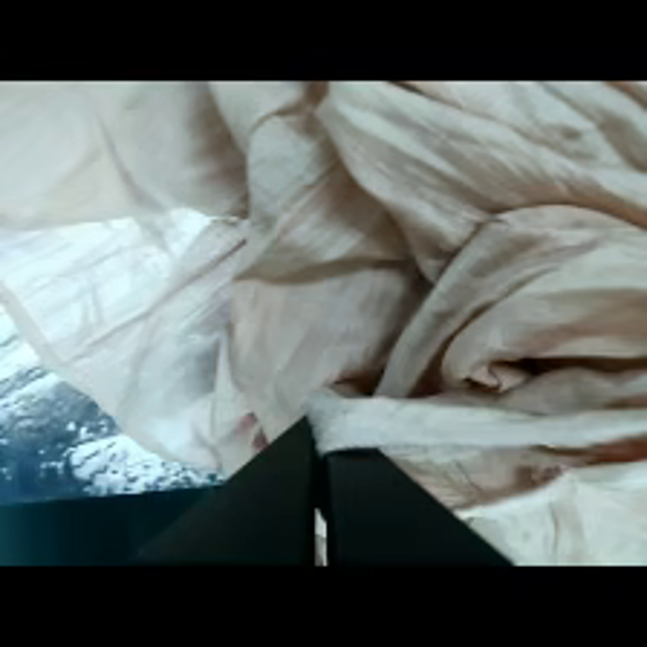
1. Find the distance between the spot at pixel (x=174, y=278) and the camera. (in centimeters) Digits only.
28.4
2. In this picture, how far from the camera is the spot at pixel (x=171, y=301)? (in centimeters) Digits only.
28.8
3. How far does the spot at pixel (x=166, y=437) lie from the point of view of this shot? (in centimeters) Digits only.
29.7
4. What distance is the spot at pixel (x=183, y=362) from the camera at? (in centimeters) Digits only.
29.4
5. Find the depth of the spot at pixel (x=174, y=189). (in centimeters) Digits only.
27.2
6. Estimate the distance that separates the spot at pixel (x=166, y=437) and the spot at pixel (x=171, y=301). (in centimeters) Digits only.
5.9
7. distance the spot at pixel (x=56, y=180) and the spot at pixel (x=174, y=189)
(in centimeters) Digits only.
4.6
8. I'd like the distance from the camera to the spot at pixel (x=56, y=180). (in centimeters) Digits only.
27.1
